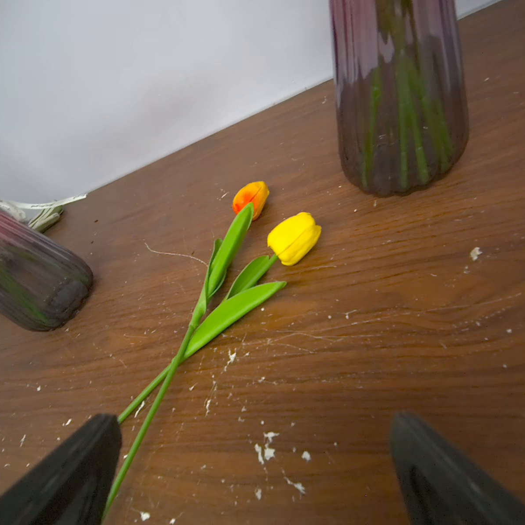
gripper aperture needed for the yellow tulip at 294,239, in cm?

4 cm

Guess how far the orange tulip at 250,200 is from the lens. (Unit: cm)

32 cm

Camera distance of the yellow tulip at 294,239, in cm?

25 cm

